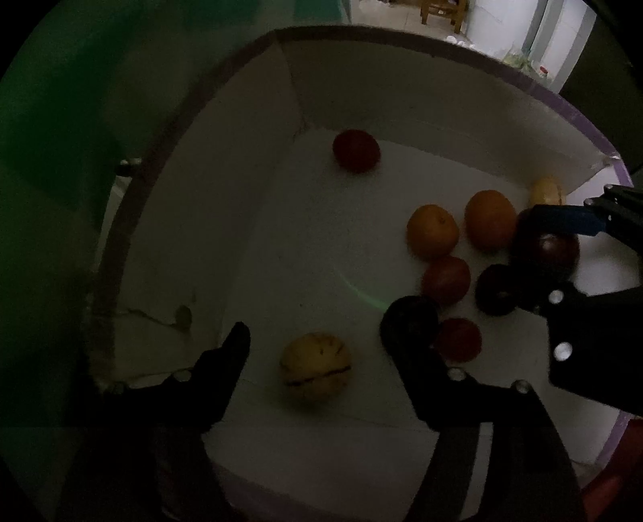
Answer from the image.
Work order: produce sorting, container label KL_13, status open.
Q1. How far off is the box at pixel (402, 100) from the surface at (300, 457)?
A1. 29.7 cm

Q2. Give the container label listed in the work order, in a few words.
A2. KL_13

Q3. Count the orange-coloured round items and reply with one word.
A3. Two

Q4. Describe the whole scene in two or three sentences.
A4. Small round items in red, orange, tan and dark colours lie inside a pale, worn container with a dark and purple rim. Black gripper fingers reach in from the bottom and the right. A green surface is on the left, and part of a brighter room shows at the top.

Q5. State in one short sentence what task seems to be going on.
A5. Black grippers seem to be picking up or sorting small round items in a container.

